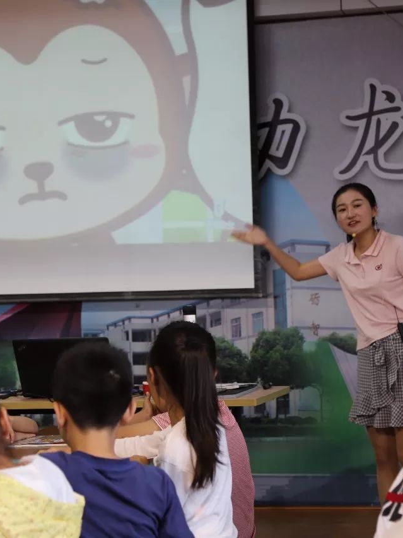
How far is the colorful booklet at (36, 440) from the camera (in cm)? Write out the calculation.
Edges: (16, 440), (63, 440)
True span ≈ 14.1 cm
Apparent span = 63 − 16 = 47 px
Focal length ≈ 790 px
Distance from the camera = focal length × true span ÷ apparent span = 790 × 14.1 ÷ 47 = 237.0 cm
